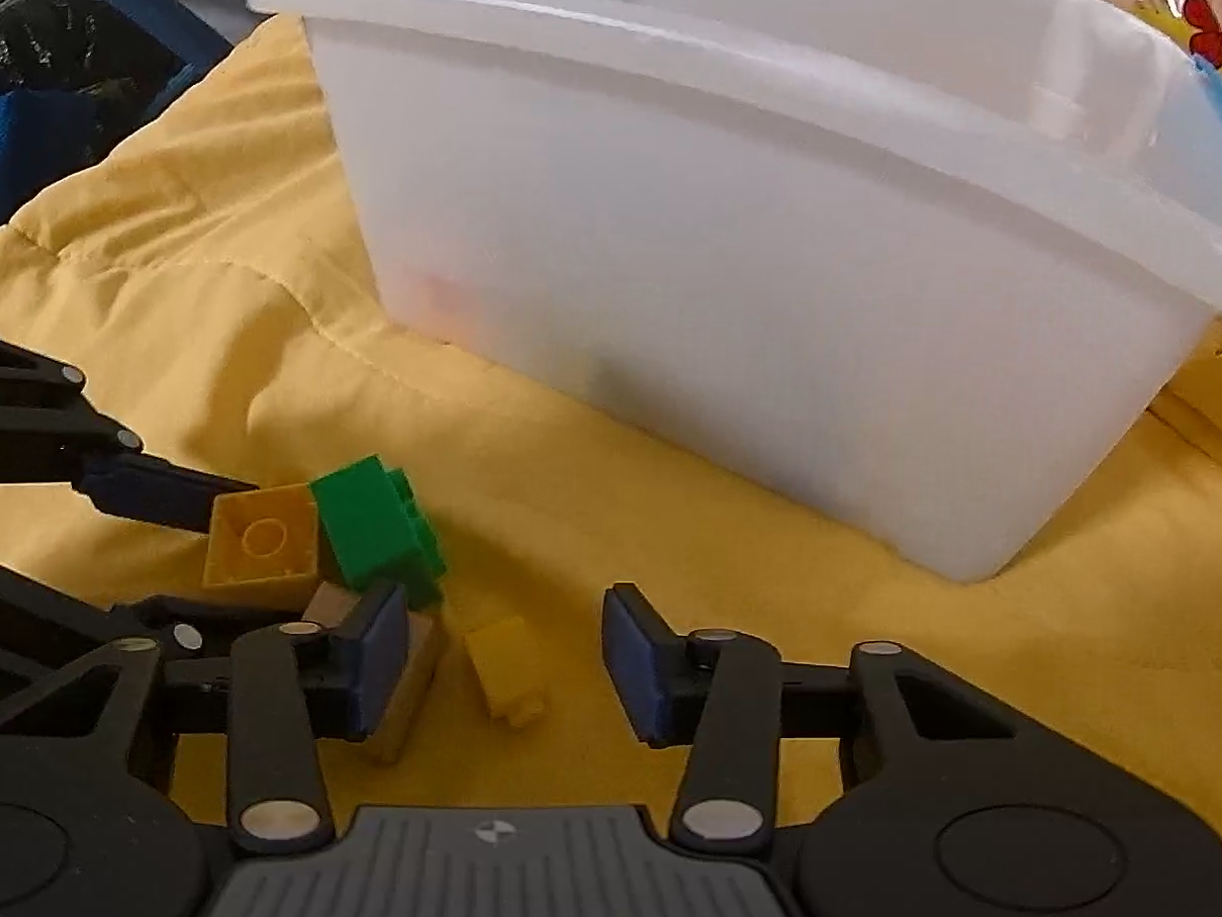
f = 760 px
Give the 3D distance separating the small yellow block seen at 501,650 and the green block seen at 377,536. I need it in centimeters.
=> The distance separating the small yellow block seen at 501,650 and the green block seen at 377,536 is roughly 4 centimeters.
